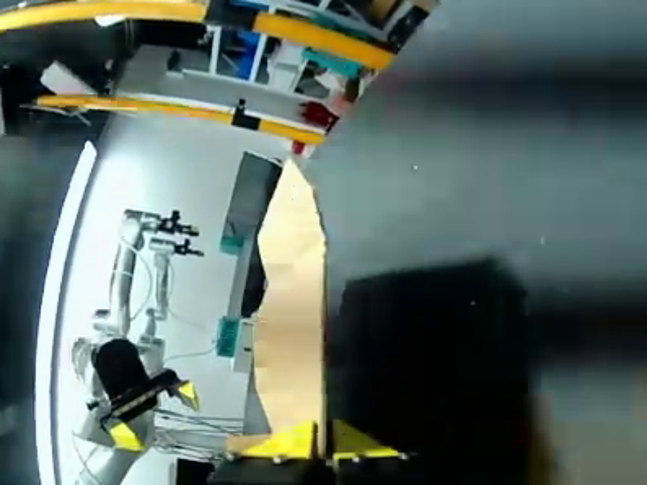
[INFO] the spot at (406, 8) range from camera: 201.8 cm.
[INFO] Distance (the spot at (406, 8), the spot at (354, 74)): 67.7 cm.
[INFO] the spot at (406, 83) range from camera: 28.8 cm.
